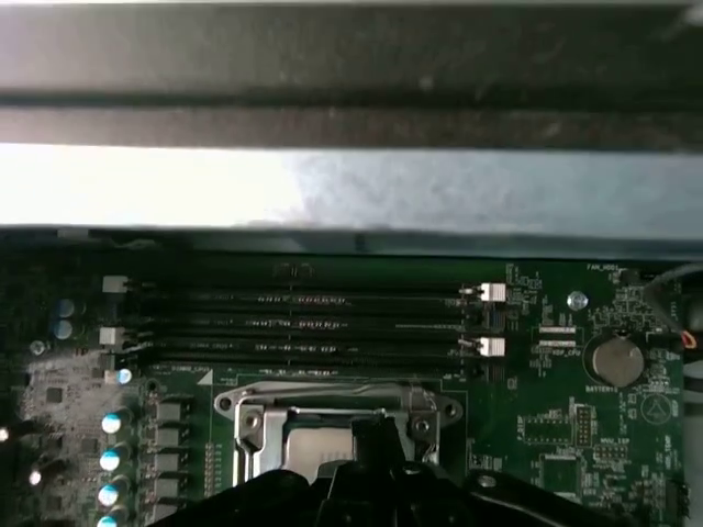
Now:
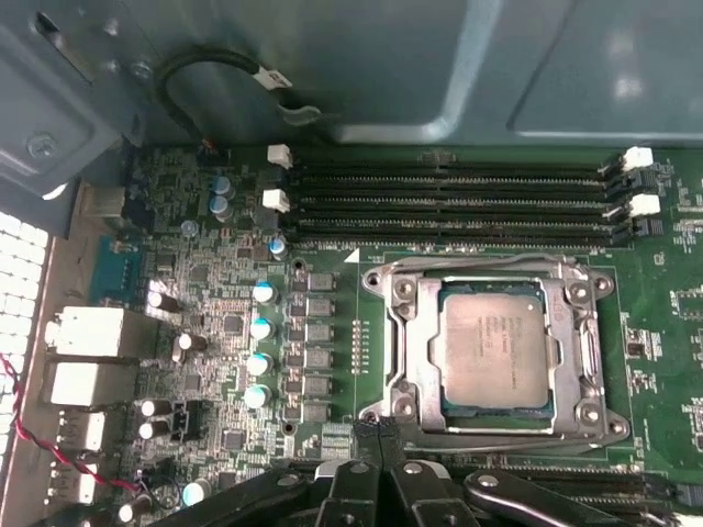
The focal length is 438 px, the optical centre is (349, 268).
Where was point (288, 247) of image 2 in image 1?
[141, 369]
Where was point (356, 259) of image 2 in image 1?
[209, 381]
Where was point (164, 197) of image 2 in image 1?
[13, 310]
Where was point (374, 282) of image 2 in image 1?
[225, 407]
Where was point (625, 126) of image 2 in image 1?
[487, 250]
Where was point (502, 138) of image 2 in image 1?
[361, 254]
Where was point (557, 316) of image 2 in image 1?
hidden
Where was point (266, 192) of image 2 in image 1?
[102, 330]
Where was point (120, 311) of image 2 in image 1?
out of view
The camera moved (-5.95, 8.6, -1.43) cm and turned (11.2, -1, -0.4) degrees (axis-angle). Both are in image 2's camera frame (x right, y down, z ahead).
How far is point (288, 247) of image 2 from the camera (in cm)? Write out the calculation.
Same point in image 1: (141, 369)
Lens distortion: small
Corrected for the turn = (141, 369) rotated by (-11.2, 1, 0.4) degrees = (136, 462)
Parallax in y = 462 - 247 = 215 px
Pixels from centre = 462 - 268 = 194 px
Depth = (focal length * move down - pixels from centre * move ahead) / parallax = (438 * 8.6 - 194 * (-1.43)) / 215 = (3766.8 - (-277.42)) / 215 = 4044.22 / 215 = 18.8 cm
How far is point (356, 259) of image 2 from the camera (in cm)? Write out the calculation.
Same point in image 1: (209, 381)
Lens distortion: small
Corrected for the turn = (209, 381) rotated by (-11.2, 1, 0.4) degrees = (206, 476)
Parallax in y = 476 - 259 = 217 px
Pixels from centre = 476 - 268 = 208 px
Depth = (focal length * move down - pixels from centre * move ahead) / parallax = (438 * 8.6 - 208 * (-1.43)) / 217 = (3766.8 - (-297.44)) / 217 = 4064.24 / 217 = 18.7 cm
